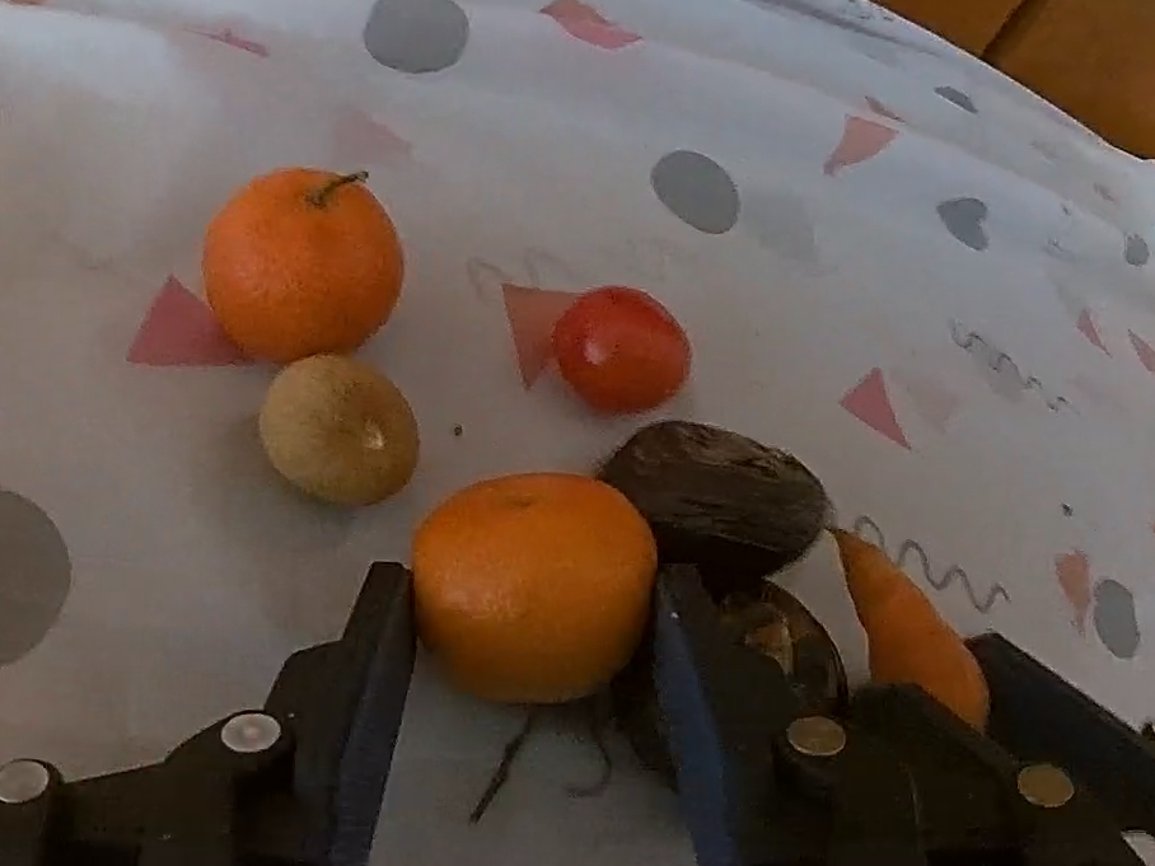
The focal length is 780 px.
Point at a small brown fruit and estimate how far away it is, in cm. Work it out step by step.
Location: (341, 435)
Edge pixels: (268, 394), (413, 467)
Size in the image = sqrt((413 - 268)^2 + (467 - 394)^2) = 162 px
True size ≈ 2.7 cm
Distance = focal length * true size / size in the image = 780 * 2.7 / 162 = 13.0 cm
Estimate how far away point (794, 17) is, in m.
0.34
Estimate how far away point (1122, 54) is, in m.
0.38
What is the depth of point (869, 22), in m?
0.35
